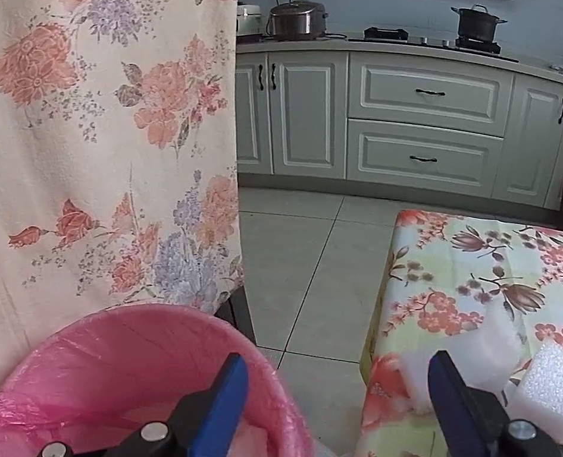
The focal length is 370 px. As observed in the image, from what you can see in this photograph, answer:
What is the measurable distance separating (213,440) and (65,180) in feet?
1.001

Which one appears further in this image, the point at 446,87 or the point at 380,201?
the point at 380,201

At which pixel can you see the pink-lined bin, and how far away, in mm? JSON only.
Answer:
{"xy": [43, 402], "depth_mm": 237}

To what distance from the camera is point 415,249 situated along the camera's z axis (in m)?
0.436

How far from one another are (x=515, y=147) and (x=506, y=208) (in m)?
0.325

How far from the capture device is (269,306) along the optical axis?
4.093 feet

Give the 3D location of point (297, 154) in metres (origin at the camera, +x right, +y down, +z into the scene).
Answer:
(0.073, -0.372, 1.828)

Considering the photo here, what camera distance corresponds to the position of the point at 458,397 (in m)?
0.081

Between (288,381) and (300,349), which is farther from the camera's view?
(300,349)

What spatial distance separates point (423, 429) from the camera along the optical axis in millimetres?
236

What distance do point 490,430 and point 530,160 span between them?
1.788m

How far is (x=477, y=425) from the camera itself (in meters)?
0.067

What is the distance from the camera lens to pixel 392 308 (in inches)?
13.95

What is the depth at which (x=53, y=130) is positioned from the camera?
0.275 meters

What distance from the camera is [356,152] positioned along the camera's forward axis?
5.640 feet

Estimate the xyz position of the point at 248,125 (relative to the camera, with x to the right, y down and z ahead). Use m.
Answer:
(-0.177, -0.528, 1.825)

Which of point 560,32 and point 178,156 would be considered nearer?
point 178,156

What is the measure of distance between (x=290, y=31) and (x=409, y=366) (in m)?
1.739
